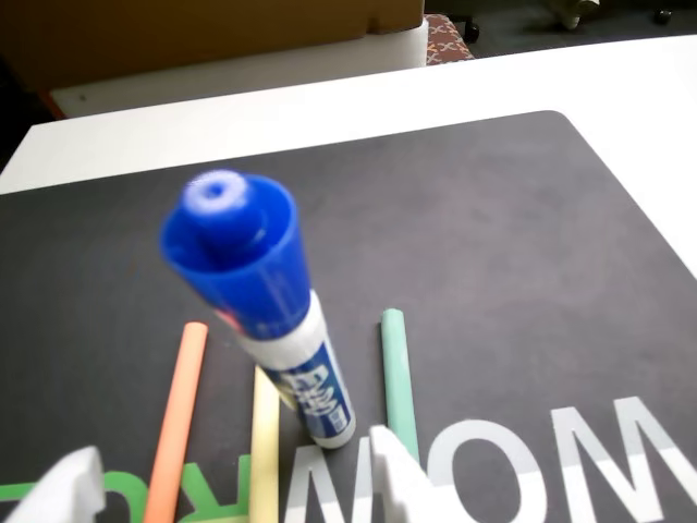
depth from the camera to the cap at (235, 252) 5.0 cm
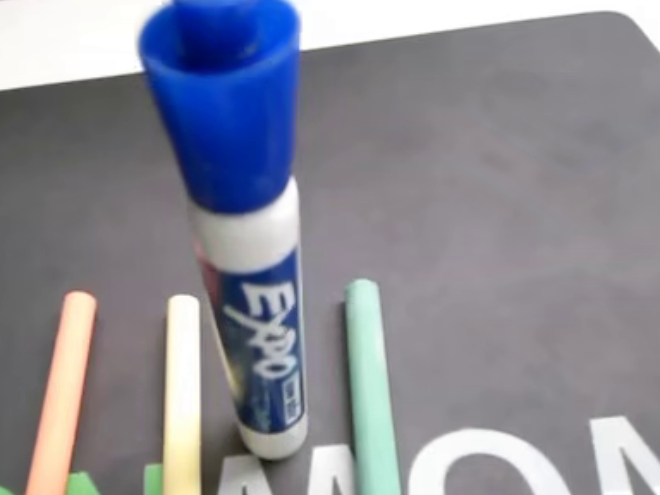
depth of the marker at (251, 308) 9.8 cm
